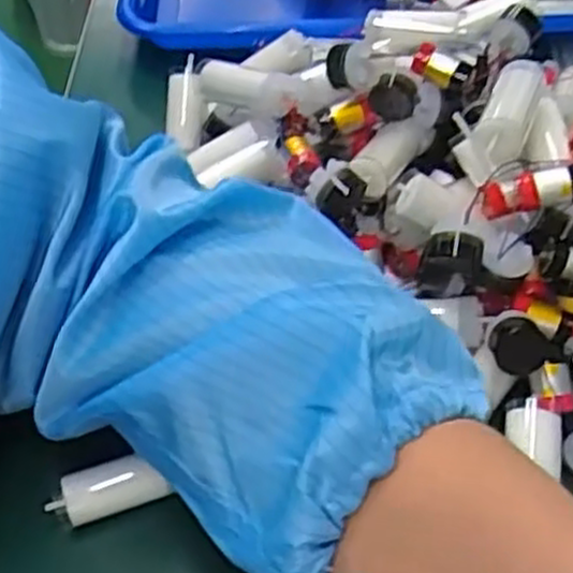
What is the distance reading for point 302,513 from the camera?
0.231 metres

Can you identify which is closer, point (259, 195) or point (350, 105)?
point (259, 195)

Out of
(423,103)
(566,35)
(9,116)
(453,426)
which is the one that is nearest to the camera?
(453,426)

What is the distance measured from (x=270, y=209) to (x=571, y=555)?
163 mm

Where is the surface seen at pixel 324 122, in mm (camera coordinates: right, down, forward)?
(18, -77, 397)

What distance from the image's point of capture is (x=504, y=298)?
34.9 centimetres

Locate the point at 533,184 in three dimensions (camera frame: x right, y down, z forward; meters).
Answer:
(0.096, -0.040, 0.329)

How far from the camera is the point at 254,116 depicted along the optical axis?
423mm

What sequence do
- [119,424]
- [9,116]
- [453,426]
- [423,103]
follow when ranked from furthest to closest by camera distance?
[423,103], [119,424], [9,116], [453,426]

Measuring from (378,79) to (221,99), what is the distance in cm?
8.6

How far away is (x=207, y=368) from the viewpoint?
0.863 feet

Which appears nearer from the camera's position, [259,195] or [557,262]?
[259,195]

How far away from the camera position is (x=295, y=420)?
249 mm

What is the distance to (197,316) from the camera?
0.275 meters

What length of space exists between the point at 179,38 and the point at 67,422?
0.278m

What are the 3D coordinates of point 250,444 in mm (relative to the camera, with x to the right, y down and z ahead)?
(-11, 48, 258)

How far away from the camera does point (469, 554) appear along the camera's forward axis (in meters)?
0.214

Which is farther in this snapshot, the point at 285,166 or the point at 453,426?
the point at 285,166

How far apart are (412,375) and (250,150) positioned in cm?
19.2

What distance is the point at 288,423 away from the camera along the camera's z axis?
0.823 feet

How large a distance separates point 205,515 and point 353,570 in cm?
6.4

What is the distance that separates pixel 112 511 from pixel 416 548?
0.498 ft

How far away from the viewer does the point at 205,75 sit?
0.426 m
